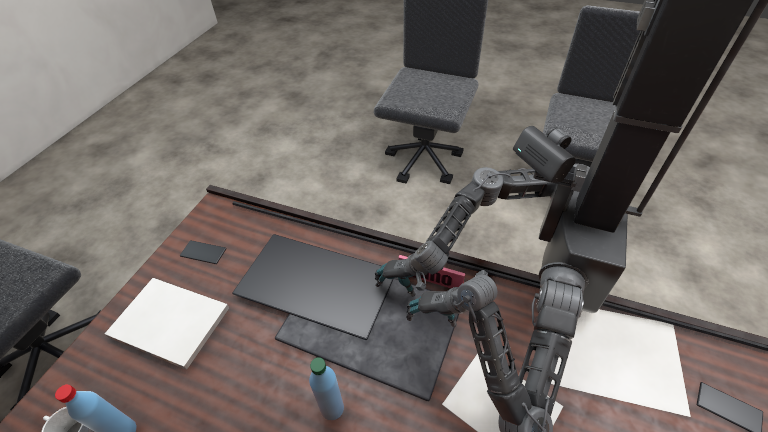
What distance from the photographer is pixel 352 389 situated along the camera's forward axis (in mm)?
1244

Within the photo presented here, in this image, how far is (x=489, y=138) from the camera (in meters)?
3.147

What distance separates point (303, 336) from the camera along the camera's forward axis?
134.1 cm

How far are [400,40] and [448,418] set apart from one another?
3.707 meters

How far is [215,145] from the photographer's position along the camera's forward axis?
3183 millimetres

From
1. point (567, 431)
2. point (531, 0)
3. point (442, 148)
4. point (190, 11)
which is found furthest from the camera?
point (531, 0)

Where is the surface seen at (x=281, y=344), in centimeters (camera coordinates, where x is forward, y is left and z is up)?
(134.1, 31.2, -39.1)

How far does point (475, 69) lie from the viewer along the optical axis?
2.650 m

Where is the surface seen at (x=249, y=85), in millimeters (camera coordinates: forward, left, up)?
(3710, 1133, 1099)

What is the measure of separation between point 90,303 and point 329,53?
9.189 feet

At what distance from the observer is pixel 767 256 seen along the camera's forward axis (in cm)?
239.9

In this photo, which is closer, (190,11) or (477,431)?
(477,431)

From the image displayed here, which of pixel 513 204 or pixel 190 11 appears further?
pixel 190 11

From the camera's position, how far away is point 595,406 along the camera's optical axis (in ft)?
3.919

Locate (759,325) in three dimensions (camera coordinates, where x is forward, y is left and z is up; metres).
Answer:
(2.131, -1.817, -0.530)

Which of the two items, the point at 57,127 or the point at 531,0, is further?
the point at 531,0

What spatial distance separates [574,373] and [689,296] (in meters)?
1.423

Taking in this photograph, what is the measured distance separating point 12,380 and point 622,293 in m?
2.992

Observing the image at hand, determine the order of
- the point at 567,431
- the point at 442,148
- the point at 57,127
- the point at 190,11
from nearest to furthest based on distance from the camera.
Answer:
1. the point at 567,431
2. the point at 442,148
3. the point at 57,127
4. the point at 190,11

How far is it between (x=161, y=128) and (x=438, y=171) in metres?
2.121

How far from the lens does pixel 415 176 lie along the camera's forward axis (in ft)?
9.528

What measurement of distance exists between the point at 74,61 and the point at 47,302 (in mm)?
2309

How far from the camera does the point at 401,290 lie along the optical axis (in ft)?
4.724
